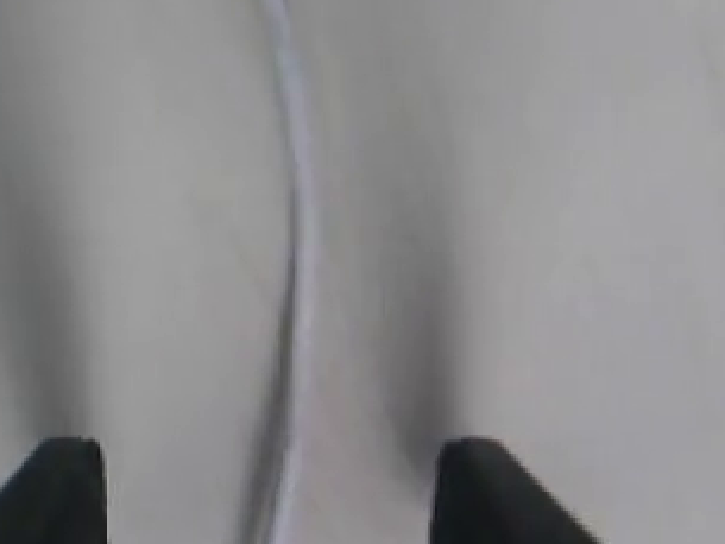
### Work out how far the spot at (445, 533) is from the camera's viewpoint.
4.5 inches

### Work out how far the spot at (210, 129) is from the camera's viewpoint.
5.2 inches

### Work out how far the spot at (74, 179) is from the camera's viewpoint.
5.2 inches

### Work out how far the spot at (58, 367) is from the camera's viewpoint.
5.4 inches

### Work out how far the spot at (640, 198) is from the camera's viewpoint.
5.4 inches

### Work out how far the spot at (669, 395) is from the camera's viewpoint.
5.7 inches

